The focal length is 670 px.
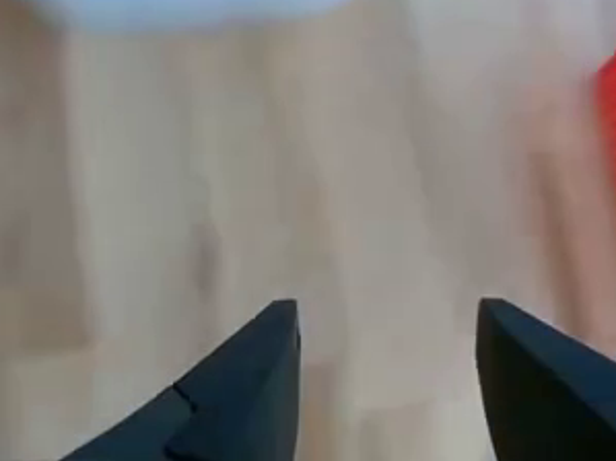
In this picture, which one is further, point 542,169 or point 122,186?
point 542,169

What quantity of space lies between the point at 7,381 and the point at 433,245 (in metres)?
0.16

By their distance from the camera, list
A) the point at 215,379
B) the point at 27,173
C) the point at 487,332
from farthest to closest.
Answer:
the point at 27,173 → the point at 487,332 → the point at 215,379

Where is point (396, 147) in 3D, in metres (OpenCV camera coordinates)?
(0.034, -0.032, 0.256)

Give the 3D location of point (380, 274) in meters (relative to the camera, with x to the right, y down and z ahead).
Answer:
(0.027, 0.016, 0.253)

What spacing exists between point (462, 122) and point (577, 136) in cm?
5.2

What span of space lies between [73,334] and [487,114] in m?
0.17

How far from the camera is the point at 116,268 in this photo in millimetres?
232

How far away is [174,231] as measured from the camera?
0.24m

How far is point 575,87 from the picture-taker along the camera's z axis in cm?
27.6

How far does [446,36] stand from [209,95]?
9.7 cm

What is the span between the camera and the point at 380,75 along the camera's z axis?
25.6 cm

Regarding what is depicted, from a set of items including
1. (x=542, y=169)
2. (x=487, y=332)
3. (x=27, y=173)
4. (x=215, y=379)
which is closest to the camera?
(x=215, y=379)

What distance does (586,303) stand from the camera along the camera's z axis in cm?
27.2

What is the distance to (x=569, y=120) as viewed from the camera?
0.900 feet

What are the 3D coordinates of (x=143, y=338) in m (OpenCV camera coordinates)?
(-0.056, 0.037, 0.233)

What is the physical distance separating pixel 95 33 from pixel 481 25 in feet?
0.48

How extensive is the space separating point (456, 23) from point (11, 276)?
18.9 cm

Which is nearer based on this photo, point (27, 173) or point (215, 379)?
point (215, 379)

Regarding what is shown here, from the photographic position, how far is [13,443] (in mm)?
222

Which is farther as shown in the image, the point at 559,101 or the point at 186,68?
the point at 559,101

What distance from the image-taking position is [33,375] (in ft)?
0.74

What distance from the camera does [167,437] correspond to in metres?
0.06
